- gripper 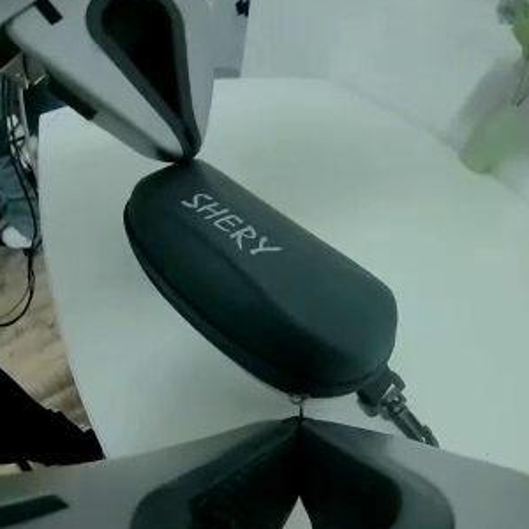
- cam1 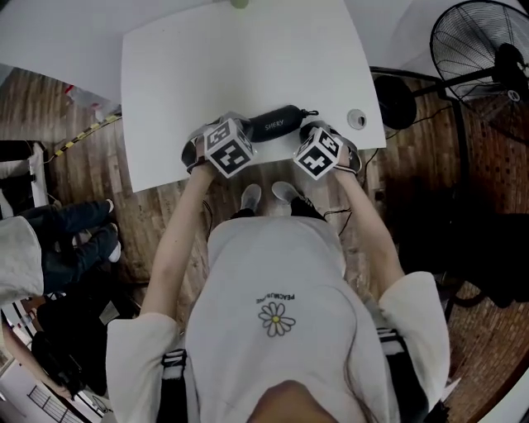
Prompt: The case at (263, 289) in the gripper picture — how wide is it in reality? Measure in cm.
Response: 7.2 centimetres

